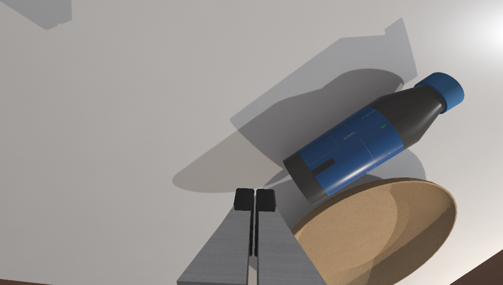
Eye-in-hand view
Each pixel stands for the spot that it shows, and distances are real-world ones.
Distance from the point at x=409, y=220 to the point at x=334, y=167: 20.9 centimetres
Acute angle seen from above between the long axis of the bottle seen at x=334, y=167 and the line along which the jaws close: 35°
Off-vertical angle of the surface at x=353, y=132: 21°
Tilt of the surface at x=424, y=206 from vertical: 65°
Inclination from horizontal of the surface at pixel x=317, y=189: 12°
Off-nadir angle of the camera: 32°
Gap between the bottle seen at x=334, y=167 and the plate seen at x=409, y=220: 1.9 centimetres
